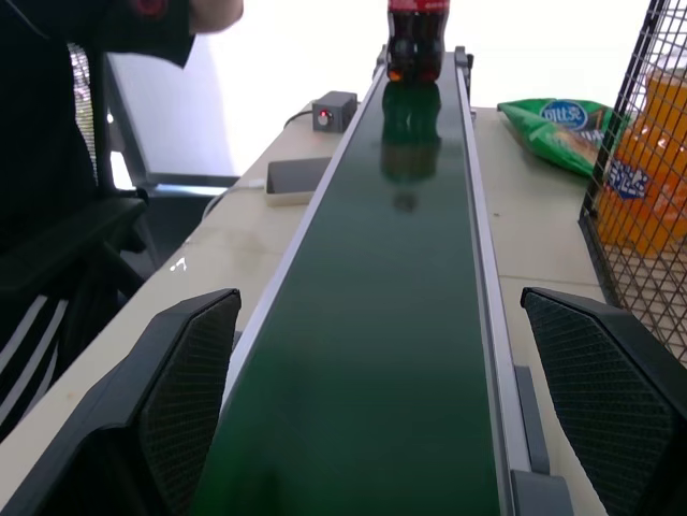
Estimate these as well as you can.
<question>What's the additional depth of the point at x=412, y=18 compared with the point at x=632, y=372 (inches)? Just the number.</question>
<answer>13.3</answer>
<question>Depth to the point at x=386, y=332, please. Measure in inches. Just the number.</question>
<answer>6.1</answer>
<question>In the actual world, the point at x=379, y=287 is how far from the point at x=352, y=218 (inches)? Just the number.</question>
<answer>2.2</answer>
<question>What's the camera depth reading for the point at x=379, y=287 (inches)? Just the number.</question>
<answer>6.9</answer>
<question>Find the distance between the point at x=311, y=449 and the camera. Measure in inches. Just the number.</question>
<answer>4.6</answer>
<question>Would you say the point at x=440, y=294 is behind the point at x=352, y=218, depth-wise, from the camera's view? Write 1 for yes and 0 for no.</question>
<answer>0</answer>
<question>What is the distance between the point at x=440, y=294 and the point at x=412, y=18, measured point to point (inches)? Just the number.</question>
<answer>13.4</answer>
